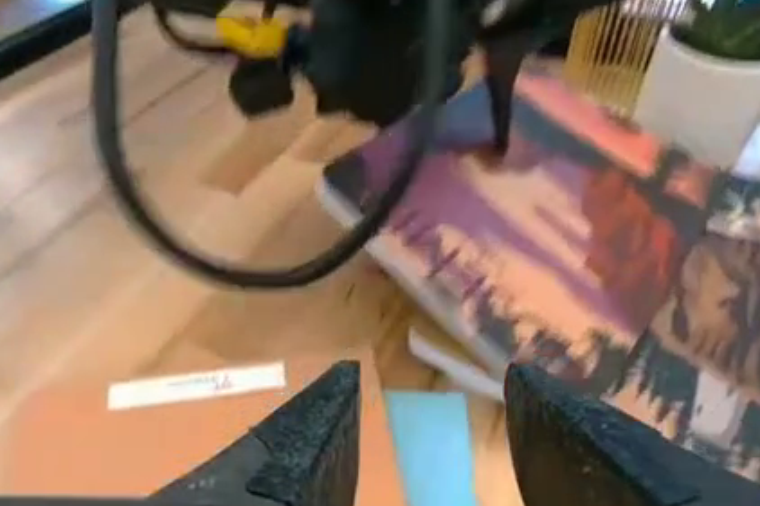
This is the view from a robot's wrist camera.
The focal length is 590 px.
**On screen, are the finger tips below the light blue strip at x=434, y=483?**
No.

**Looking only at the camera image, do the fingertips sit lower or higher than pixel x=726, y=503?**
Higher.

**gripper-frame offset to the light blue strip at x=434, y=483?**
18 millimetres right, 102 millimetres down, 102 millimetres forward.

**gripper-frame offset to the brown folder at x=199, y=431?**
84 millimetres left, 91 millimetres down, 123 millimetres forward.

